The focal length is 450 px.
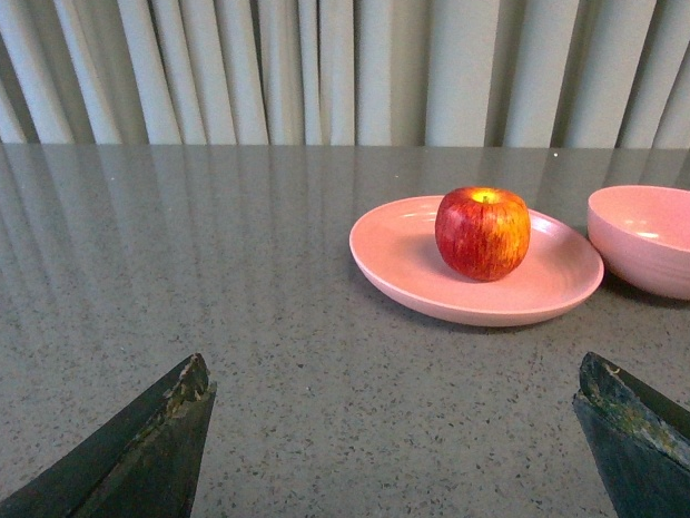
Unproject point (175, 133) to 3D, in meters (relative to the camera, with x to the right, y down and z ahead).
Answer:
(-0.273, -0.203, 0.716)

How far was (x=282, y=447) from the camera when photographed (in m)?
0.22

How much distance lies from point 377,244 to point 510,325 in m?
0.14

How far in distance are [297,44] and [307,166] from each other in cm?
19.0

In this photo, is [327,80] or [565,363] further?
[327,80]

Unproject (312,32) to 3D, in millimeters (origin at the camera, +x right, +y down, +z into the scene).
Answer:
(-47, -321, 633)

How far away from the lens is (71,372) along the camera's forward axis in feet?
0.86

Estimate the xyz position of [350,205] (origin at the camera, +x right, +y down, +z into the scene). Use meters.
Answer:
(0.006, -0.059, 0.496)

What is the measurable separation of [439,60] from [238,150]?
1.086 feet

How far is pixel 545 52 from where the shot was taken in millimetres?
639

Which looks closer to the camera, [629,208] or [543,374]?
[543,374]

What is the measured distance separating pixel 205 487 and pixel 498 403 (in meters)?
0.16

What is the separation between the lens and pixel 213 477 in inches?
7.99

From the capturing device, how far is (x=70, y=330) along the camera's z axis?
0.978ft

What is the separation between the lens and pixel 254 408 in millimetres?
240

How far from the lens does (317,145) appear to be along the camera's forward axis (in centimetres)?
71.2

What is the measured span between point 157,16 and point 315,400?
62.2cm

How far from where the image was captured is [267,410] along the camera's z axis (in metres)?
0.24

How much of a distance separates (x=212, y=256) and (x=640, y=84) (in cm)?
68.3

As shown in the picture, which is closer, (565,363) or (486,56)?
(565,363)

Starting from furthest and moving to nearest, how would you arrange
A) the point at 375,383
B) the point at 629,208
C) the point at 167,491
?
the point at 629,208
the point at 375,383
the point at 167,491

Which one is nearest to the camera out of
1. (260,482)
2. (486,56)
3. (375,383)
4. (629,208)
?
(260,482)

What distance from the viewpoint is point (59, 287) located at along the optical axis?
1.128 feet
